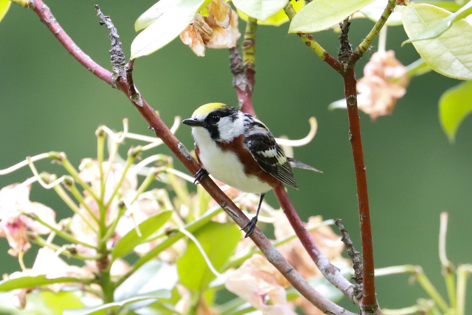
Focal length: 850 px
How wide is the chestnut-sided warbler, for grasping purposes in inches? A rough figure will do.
2 inches
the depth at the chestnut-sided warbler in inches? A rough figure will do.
21 inches
